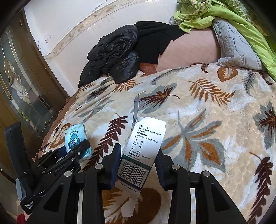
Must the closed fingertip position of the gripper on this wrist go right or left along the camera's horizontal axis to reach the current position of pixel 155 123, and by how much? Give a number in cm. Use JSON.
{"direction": "right", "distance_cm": 1.9}

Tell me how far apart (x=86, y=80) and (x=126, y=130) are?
552 mm

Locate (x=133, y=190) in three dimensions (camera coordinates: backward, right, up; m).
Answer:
(-0.093, -0.003, -0.076)

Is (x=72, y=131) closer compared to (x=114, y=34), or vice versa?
(x=72, y=131)

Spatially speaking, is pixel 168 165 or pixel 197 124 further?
pixel 197 124

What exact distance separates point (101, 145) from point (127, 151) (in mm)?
181

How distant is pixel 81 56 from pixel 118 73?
23.51 inches

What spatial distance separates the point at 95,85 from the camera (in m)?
0.57

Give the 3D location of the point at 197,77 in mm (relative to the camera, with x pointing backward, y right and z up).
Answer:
(-324, 230, 156)

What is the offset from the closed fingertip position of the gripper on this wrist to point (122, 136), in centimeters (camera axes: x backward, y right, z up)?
(-13.3, -3.5, -0.7)

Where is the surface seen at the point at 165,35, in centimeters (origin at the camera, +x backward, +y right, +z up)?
(-41.2, 15.3, 44.3)

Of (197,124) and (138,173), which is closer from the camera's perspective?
(138,173)

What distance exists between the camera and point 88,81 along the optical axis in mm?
612

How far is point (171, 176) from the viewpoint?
0.232 feet

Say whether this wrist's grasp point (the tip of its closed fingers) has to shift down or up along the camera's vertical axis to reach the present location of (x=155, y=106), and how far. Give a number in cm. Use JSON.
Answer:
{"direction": "up", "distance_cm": 7.1}

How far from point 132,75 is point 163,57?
0.616 ft

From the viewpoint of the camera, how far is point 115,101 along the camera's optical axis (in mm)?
380

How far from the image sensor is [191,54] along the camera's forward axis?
0.41 metres

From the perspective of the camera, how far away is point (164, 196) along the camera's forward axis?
0.425 feet

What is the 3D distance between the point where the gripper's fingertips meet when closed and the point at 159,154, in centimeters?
3.8

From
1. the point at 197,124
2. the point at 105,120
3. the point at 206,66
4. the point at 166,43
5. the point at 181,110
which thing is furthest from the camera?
the point at 166,43

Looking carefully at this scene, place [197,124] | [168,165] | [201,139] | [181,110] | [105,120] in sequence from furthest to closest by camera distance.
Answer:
[105,120] → [181,110] → [197,124] → [201,139] → [168,165]

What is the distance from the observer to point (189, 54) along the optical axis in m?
0.42

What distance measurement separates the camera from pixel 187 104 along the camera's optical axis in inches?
9.92

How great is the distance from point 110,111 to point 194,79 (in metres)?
0.32

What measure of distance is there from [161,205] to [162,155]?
0.335 ft

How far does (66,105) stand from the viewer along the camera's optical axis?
61.3 cm
